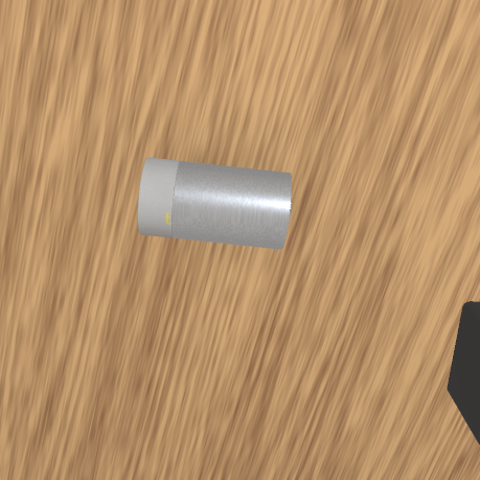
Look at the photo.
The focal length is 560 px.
planar end effector move to the spot at pixel 290,347 (cm; use signs: + is right and down): (+3.7, +8.9)
alignment offset from the gripper's centerline to the spot at pixel 56,423 (cm; use signs: + is right and down): (-8.4, +13.4)
Up or down in image to aim the jaws at the spot at pixel 337,373: down
the battery ahead of fingertips along the tool axis (cm): 11.7
lens-to-spot at pixel 290,347 distance (cm): 27.6
